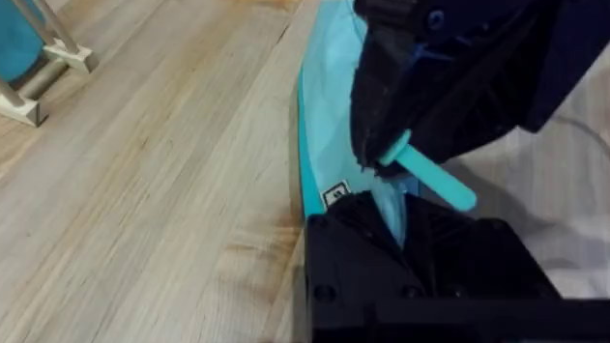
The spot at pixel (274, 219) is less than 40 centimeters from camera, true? Yep
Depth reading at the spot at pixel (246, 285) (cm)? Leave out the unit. 23.4
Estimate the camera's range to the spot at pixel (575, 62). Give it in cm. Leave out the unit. 13.1
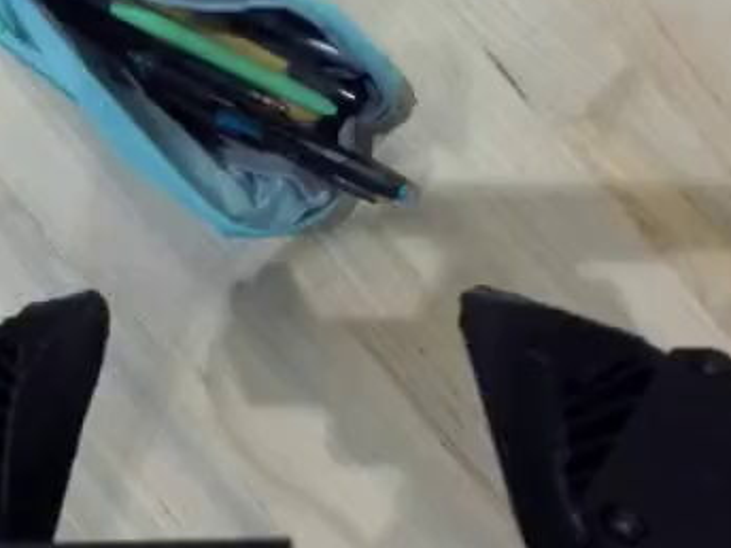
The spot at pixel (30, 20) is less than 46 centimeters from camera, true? Yep
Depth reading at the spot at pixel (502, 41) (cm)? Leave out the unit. 37.1
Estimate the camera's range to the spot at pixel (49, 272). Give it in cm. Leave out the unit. 39.5
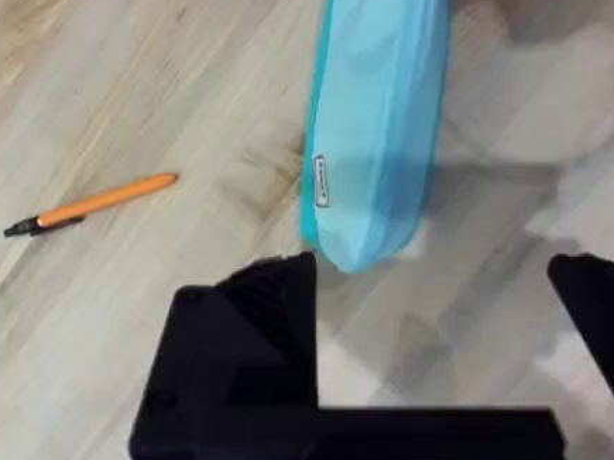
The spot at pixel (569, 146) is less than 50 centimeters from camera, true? Yep
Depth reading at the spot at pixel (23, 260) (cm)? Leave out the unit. 40.9
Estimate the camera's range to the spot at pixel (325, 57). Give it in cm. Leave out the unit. 33.5
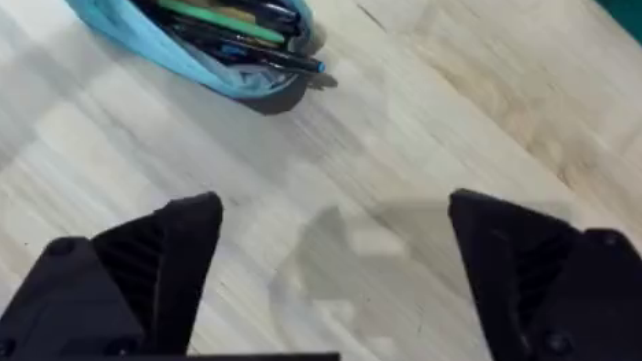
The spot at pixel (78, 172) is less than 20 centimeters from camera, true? Nope
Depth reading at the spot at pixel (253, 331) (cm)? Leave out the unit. 46.1
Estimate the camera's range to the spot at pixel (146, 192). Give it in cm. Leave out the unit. 47.2
